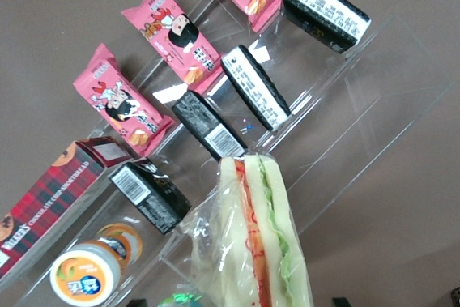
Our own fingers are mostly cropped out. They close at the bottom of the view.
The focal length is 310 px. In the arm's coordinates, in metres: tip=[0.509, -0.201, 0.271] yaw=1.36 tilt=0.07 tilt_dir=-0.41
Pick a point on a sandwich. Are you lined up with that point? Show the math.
Sandwich: at (264, 279)
Where the gripper would land: (248, 256)
Offset right in the picture ≈ 0.010 m
Offset up in the picture ≈ -0.014 m
Picture right, in the arm's axes = (cos(yaw), sin(yaw)) = (cos(1.36), sin(1.36)) = (0.209, 0.978)
Picture up, in the arm's axes = (-sin(yaw), cos(yaw)) = (-0.978, 0.209)
Move = offset right × picture right + offset up × picture up = 0.010 × (0.209, 0.978) + (-0.014) × (-0.978, 0.209) = (0.016, 0.007) m
Target = tip + move = (0.509, -0.201) + (0.016, 0.007) = (0.525, -0.194) m
Distance to move = √(0.016² + 0.007²) = 0.017 m
Lined up (within 0.02 m)? 0.017 < 0.02, so yes
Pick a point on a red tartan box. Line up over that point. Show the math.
Red tartan box: at (86, 161)
Where the gripper would land: (248, 256)
Offset right in the picture ≈ -0.167 m
Offset up in the picture ≈ 0.057 m
Picture right, in the arm's axes = (cos(yaw), sin(yaw)) = (cos(1.36), sin(1.36)) = (0.209, 0.978)
Picture up, in the arm's axes = (-sin(yaw), cos(yaw)) = (-0.978, 0.209)
Move = offset right × picture right + offset up × picture up = -0.167 × (0.209, 0.978) + 0.057 × (-0.978, 0.209) = (-0.091, -0.151) m
Target = tip + move = (0.509, -0.201) + (-0.091, -0.151) = (0.418, -0.352) m
Distance to move = √((-0.091)² + (-0.151)²) = 0.176 m
Already lined up (within 0.02 m)? 0.176 ≥ 0.02, so no
